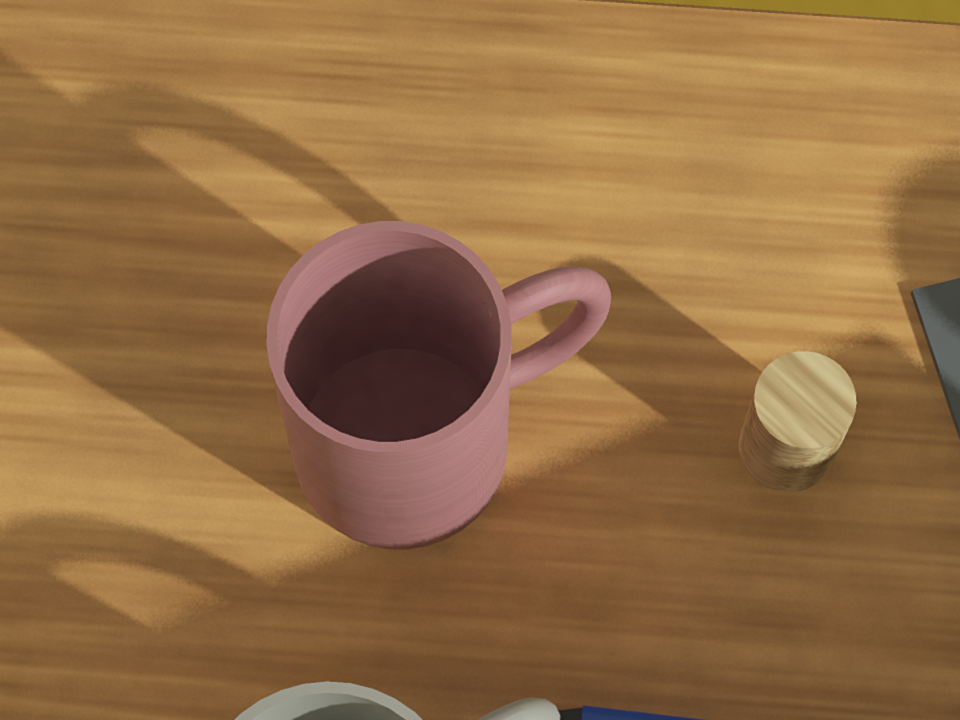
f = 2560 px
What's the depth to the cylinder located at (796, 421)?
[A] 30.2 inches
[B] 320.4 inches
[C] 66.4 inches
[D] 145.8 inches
[A] 30.2 inches
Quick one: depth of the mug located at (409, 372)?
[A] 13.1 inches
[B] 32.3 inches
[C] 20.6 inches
[B] 32.3 inches
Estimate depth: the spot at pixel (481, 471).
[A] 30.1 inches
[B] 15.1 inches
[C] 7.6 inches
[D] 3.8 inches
[A] 30.1 inches
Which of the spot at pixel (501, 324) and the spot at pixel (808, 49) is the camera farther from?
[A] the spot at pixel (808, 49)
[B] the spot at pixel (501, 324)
[A] the spot at pixel (808, 49)
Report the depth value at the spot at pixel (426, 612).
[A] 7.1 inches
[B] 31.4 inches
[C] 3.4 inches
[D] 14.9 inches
[B] 31.4 inches
